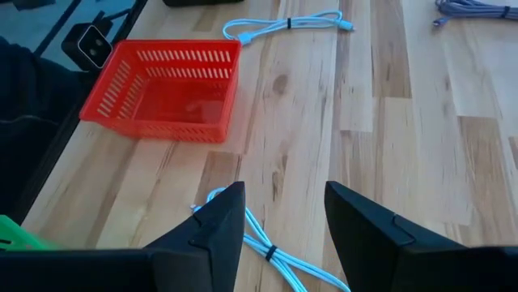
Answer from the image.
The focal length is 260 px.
Which way should the camera pan to push the green basket at <17, 239> further from the centre of the view, right or left?

right

Which side should I shove the green basket at <17, 239> from, right or left, so it slides out of the frame across the closer side edge?

right

